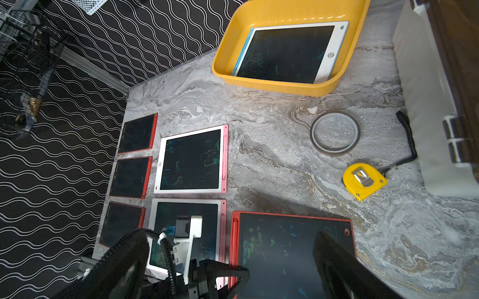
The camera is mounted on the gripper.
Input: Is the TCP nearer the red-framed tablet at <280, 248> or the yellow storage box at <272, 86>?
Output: Closer one's the red-framed tablet.
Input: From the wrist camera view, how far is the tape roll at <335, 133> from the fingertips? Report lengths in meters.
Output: About 0.368 m.
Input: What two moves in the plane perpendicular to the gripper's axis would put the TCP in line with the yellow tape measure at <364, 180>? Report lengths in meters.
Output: Move the gripper 0.239 m to the right and 0.100 m down.
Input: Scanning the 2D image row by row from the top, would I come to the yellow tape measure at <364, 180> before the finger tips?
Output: Yes.
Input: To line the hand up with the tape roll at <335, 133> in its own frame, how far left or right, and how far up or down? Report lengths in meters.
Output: In gripper coordinates, pointing the fingers straight at the tape roll at <335, 133> calls for a shift of 0.226 m to the right and 0.053 m down.
